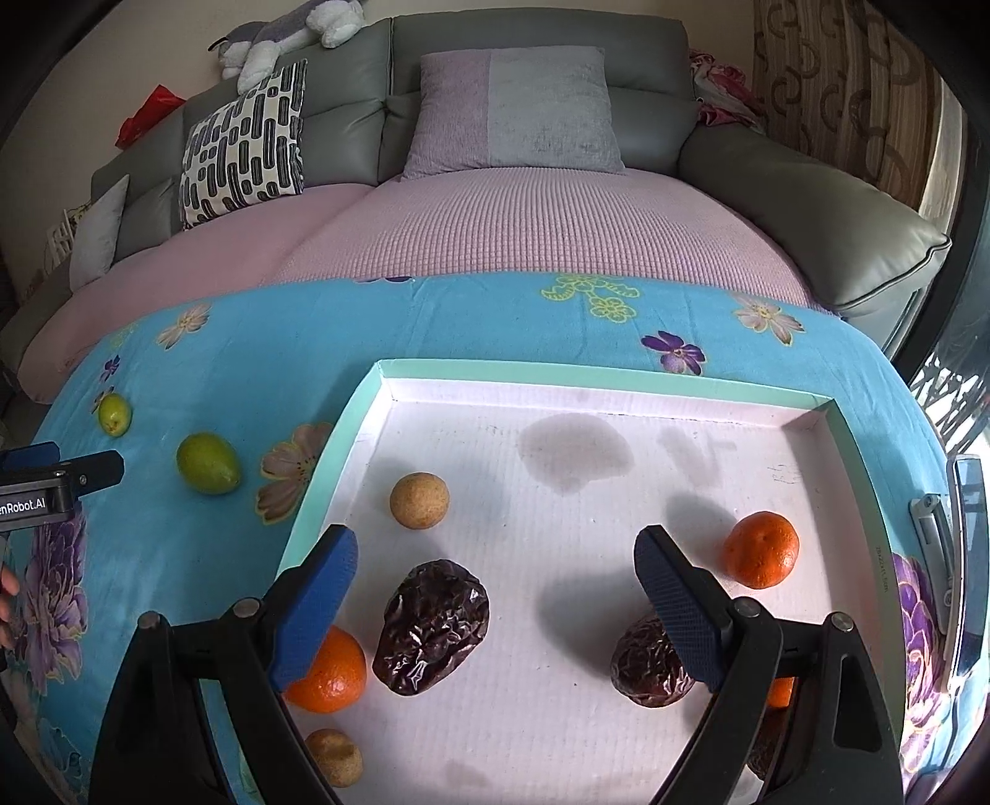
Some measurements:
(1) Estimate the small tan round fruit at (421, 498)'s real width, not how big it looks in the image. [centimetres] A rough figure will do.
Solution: Approximately 3 cm.
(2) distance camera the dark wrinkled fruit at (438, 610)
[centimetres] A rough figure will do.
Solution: I'd estimate 12 cm.
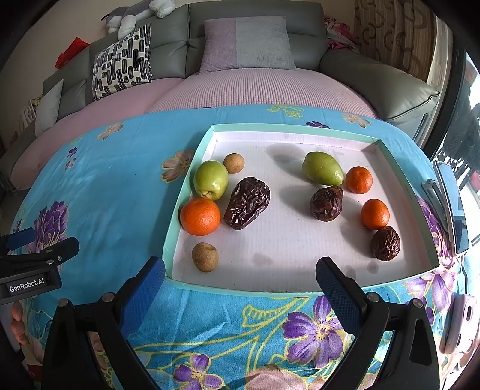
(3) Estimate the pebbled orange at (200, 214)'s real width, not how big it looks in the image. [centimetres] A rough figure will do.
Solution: Approximately 4 cm.
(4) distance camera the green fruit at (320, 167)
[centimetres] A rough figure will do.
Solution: I'd estimate 19 cm.
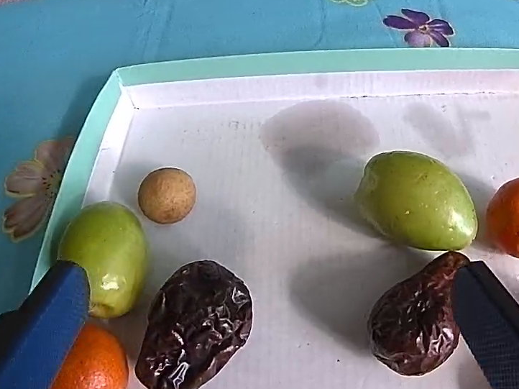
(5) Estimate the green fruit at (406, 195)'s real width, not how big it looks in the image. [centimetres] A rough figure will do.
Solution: Approximately 4 cm.
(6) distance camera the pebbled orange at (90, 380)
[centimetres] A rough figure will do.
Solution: I'd estimate 13 cm.
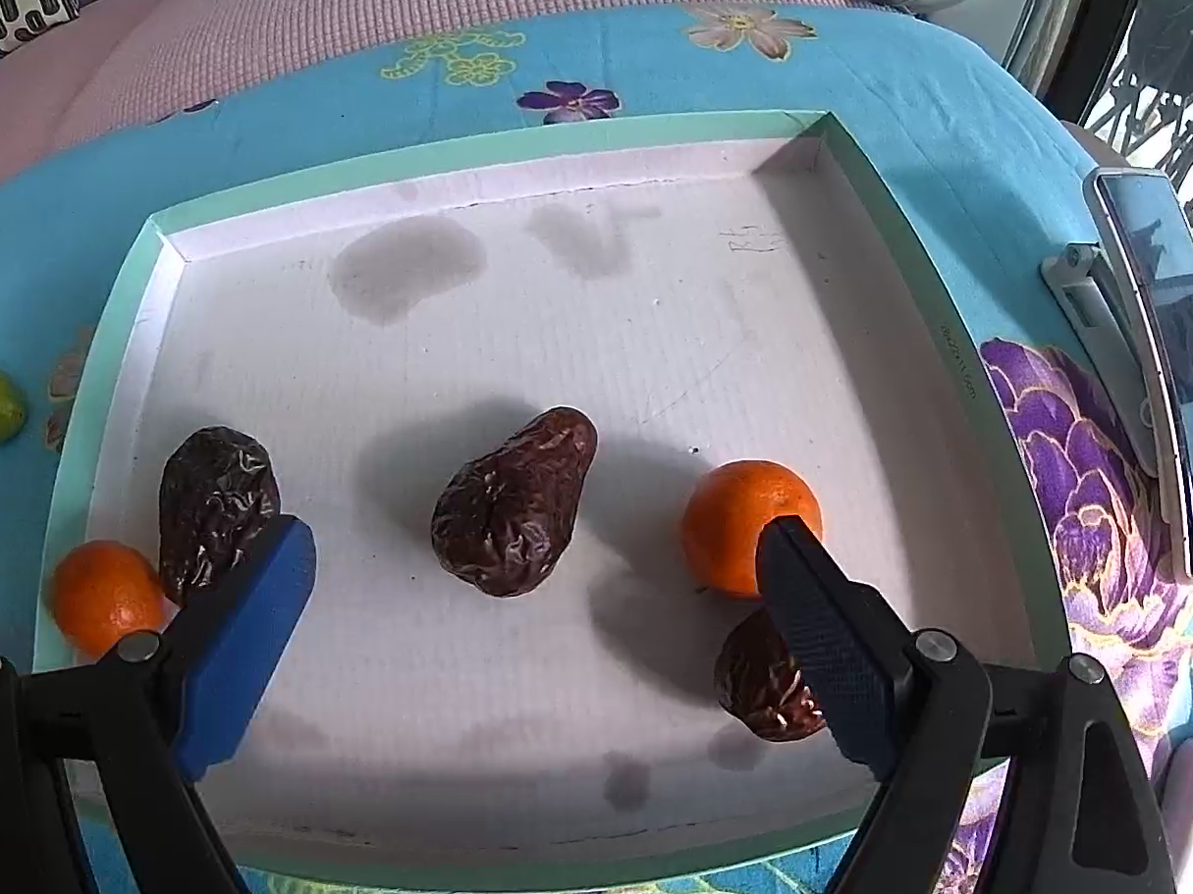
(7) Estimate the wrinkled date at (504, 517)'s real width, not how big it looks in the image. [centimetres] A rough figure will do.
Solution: Approximately 3 cm.
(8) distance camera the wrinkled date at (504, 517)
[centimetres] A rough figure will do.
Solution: I'd estimate 14 cm.
